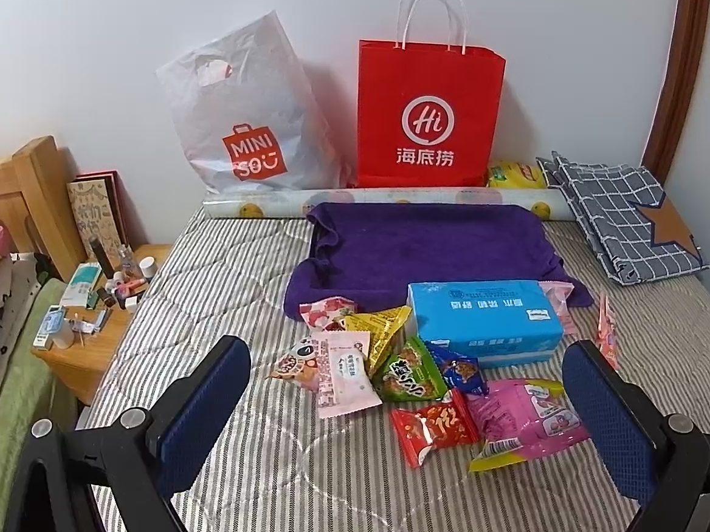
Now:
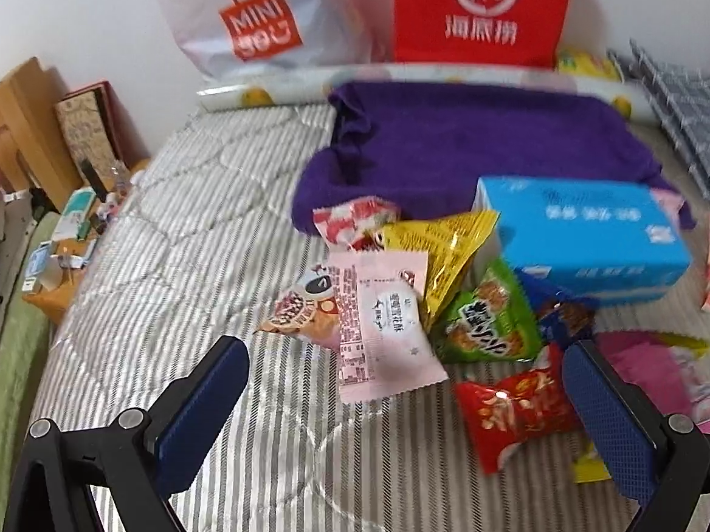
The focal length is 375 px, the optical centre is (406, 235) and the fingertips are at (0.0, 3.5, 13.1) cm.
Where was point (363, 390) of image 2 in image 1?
[332, 411]
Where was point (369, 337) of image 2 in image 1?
[336, 379]
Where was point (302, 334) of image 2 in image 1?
[295, 379]
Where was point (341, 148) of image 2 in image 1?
[317, 260]
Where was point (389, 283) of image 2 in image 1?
[348, 349]
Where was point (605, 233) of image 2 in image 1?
[493, 316]
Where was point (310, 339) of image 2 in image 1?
[300, 383]
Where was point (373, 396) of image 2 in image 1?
[339, 414]
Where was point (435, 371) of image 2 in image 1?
[376, 399]
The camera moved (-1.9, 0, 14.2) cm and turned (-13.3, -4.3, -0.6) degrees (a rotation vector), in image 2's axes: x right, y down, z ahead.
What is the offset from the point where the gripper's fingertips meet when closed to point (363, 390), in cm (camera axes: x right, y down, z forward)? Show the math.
Same point in image 1: (332, 411)
Lens distortion: too large to triangulate
Estimated depth ≈ 17.3 cm
Right of the camera ≈ -2.1 cm
Down from the camera ≈ 7.7 cm
Offset = (right, down, depth) - fingertips = (-2.1, 7.7, 17.3) - (0.0, 3.5, 13.1) = (-2.1, 4.2, 4.2) cm
Between the fingers? no
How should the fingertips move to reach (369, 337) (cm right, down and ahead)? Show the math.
Same point in image 1: (336, 379)
Lens distortion: too large to triangulate
Estimated depth ≈ 17.8 cm
Right of the camera ≈ -1.8 cm
Down from the camera ≈ 5.0 cm
Offset = (right, down, depth) - fingertips = (-1.8, 5.0, 17.8) - (0.0, 3.5, 13.1) = (-1.8, 1.5, 4.7) cm
Between the fingers? no
